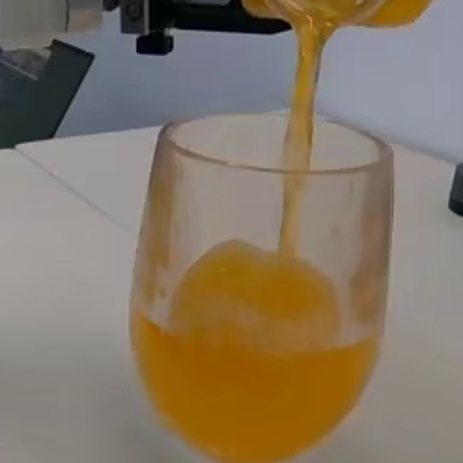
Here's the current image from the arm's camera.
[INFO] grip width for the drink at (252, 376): 57mm
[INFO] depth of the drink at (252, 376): 179mm
